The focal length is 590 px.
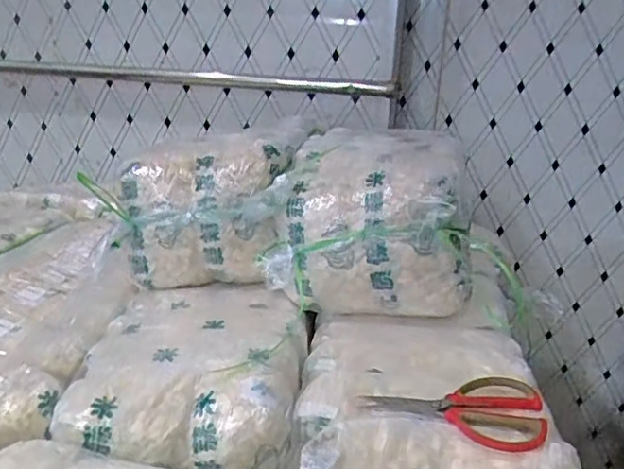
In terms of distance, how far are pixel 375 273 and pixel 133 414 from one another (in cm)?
33.6

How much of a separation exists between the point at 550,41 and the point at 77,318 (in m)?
1.27

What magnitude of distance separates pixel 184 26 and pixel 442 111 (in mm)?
748

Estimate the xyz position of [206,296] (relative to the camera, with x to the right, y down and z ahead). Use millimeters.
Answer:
(-154, 90, 865)

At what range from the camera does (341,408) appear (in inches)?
24.97

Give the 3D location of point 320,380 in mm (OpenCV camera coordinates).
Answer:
(10, 167, 677)

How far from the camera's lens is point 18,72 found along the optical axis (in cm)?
167.1

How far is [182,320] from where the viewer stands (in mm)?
805

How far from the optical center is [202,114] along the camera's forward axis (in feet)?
5.26

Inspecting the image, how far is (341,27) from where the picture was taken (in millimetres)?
1459

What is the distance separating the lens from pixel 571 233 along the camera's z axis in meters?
1.63

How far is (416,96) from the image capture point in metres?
1.65

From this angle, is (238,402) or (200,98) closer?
(238,402)

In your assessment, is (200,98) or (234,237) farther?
(200,98)

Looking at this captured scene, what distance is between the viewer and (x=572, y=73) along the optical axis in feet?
4.53

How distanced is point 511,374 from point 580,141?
103.1 centimetres

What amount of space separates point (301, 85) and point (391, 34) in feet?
1.27

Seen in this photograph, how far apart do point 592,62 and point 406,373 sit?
104.4cm

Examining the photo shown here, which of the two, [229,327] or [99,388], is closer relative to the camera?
[99,388]

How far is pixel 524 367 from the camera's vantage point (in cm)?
70.8

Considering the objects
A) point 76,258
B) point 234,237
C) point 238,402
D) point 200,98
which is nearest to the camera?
point 238,402

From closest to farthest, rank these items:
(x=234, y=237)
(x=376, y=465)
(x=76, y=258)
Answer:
1. (x=376, y=465)
2. (x=234, y=237)
3. (x=76, y=258)

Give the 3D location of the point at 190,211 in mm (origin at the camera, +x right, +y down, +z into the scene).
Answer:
(-172, -33, 838)
